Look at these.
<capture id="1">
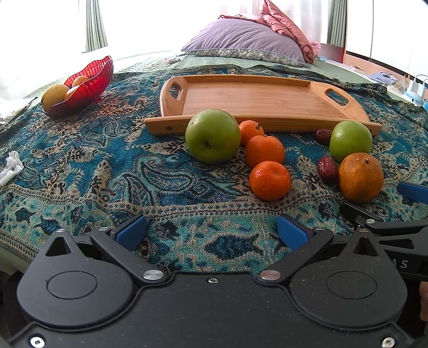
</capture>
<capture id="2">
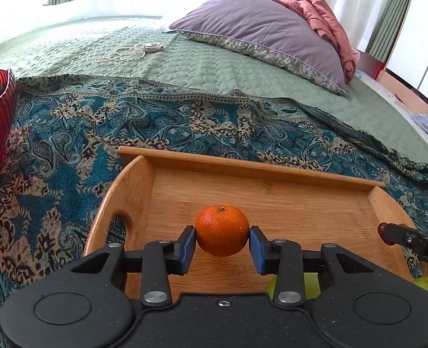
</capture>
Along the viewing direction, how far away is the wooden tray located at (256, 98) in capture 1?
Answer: around 34.8 centimeters
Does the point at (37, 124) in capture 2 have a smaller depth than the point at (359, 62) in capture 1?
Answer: yes
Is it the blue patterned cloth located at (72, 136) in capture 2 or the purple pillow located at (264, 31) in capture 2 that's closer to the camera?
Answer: the blue patterned cloth
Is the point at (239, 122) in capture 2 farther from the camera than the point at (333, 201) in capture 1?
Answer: yes
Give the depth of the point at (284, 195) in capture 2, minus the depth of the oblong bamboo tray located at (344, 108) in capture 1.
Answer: -6.4 centimeters
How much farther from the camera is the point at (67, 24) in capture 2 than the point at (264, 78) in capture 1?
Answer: 50.1 centimeters
